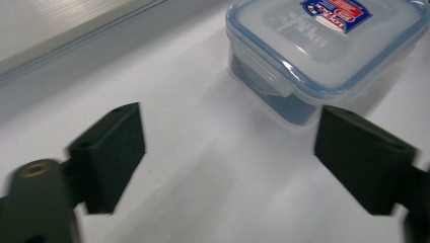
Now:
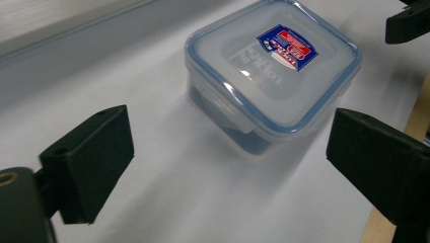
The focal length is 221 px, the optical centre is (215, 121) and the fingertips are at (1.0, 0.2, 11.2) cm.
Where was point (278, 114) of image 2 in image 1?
[322, 76]
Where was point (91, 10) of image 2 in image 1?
out of view
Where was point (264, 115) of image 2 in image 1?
[306, 77]
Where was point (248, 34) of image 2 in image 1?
[291, 1]
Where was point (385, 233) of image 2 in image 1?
out of view
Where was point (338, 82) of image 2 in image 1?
[396, 44]
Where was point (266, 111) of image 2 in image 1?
[308, 73]
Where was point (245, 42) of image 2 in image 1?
[288, 7]
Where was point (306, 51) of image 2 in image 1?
[357, 13]
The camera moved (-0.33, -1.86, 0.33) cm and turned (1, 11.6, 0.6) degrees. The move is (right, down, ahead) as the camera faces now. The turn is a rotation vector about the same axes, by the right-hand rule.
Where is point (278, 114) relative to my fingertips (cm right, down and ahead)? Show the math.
Same point in image 1: (322, 76)
Lens distortion: small
Without the rotation = (322, 76) rotated by (-1, -11.6, -0.6) degrees = (270, 82)
Disparity in y = 82 − 114 = -32 px
Pixels from centre = 82 − 121 = -39 px
Depth = (focal length × move down − pixels from centre × move ahead) ÷ disparity = (221 × (-1.86) − (-39) × 0.33) ÷ (-32) = (-411.06 − (-12.87)) ÷ (-32) = -398.19 ÷ (-32) = 12.4 cm
Right of the camera = (x − centre x) × depth ÷ focal length = (278 − 215) × 12.4 ÷ 221 = 3.5 cm
Down from the camera = (y − centre y) × depth ÷ focal length = (114 − 121) × 12.4 ÷ 221 = -0.4 cm
From the fingertips = (right, down, depth) − fingertips = (3.5, -0.4, 12.4) − (1.0, 0.2, 11.2) = (2.5, -0.6, 1.2) cm
Would closing now pinch that exact spot? maybe
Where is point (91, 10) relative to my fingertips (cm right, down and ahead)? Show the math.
Same point in image 1: out of view, so can't triangulate
Depth ≈ 18.4 cm
Right of the camera ≈ -10.4 cm
Down from the camera ≈ -9.4 cm
From the fingertips = (right, down, depth) − fingertips = (-10.4, -9.4, 18.4) − (1.0, 0.2, 11.2) = (-11.4, -9.6, 7.2) cm
Would closing now pinch that exact spot? no
